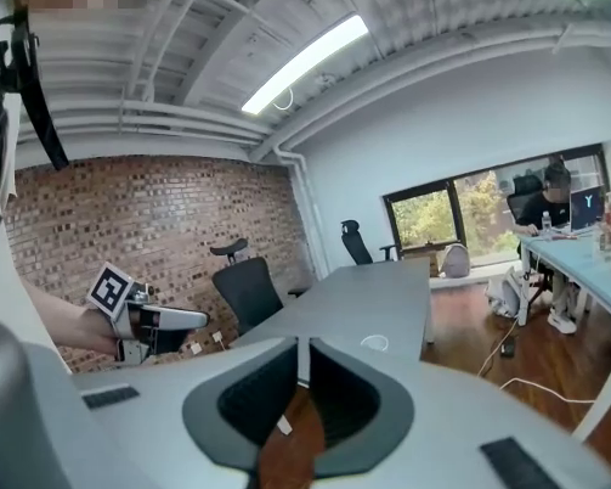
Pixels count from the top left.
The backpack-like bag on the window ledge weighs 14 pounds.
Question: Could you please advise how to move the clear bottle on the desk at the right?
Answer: Keep it upright and grip gently

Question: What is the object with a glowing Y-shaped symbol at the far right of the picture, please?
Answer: A computer screen

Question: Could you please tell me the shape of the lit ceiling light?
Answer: A long, thin rectangle

Question: Distance from camera to the table at <354, 296>: does it exceed 0.4 metres? Write 1 for yes and 0 for no.
Answer: 1

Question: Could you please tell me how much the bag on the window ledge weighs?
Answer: 14 pounds

